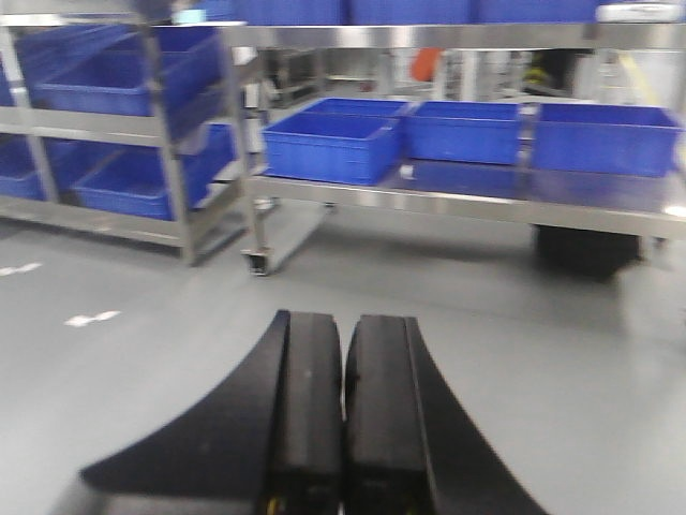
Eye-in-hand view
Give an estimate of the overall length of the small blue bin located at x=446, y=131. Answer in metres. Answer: 0.37
